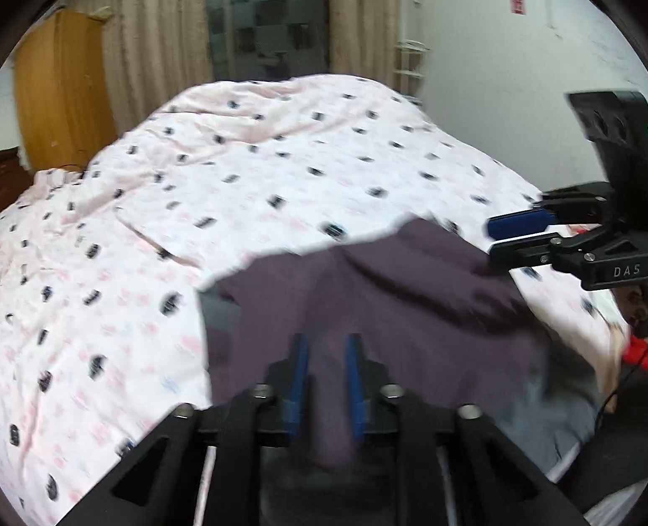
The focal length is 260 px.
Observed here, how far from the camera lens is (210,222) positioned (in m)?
0.37

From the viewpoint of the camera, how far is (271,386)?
7.8 cm

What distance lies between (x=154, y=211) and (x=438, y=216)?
0.52 metres

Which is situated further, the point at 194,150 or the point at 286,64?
the point at 286,64

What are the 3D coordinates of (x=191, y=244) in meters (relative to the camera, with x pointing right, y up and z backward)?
(-0.192, 0.029, -0.335)

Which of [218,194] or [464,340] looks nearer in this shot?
[464,340]

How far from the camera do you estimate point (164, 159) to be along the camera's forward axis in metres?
0.58

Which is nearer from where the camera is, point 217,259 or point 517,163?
point 217,259

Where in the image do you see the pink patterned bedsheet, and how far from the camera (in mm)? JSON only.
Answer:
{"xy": [258, 160], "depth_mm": 540}

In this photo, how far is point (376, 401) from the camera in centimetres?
7.2

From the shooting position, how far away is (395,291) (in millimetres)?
187

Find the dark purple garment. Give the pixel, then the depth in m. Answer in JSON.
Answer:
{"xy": [406, 294], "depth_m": 0.183}

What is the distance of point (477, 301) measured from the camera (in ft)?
0.54

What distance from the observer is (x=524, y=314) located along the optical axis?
6.13 inches

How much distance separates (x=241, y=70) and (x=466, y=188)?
188.4 centimetres

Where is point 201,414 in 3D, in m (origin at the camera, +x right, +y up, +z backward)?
(-0.040, -0.048, -0.065)

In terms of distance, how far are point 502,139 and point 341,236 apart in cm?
147.9

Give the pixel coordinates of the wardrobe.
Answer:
(62, 89)

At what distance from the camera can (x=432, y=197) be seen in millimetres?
406

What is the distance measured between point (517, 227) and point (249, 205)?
0.37 m
